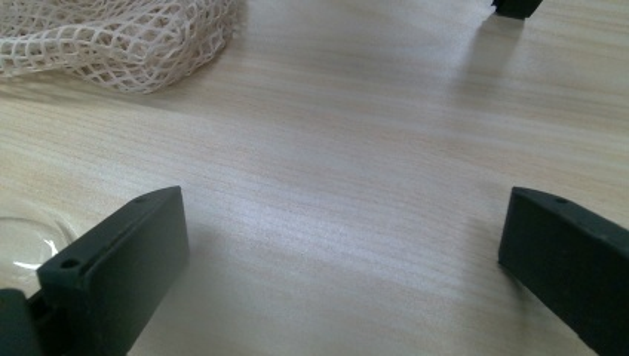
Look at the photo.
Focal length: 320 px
Q1. How far away does pixel [462, 129] sit from the point where this was shot?
A1. approx. 115 millimeters

Q2. How far away does pixel [588, 122] sit from the point where this was shot?
A2. approx. 117 millimeters

Q3. How far away does pixel [376, 129] sit from the point where this was shot?
A3. approx. 115 millimeters

Q4. How far away does pixel [119, 174] sit from the point where this was shot?
A4. approx. 106 millimeters

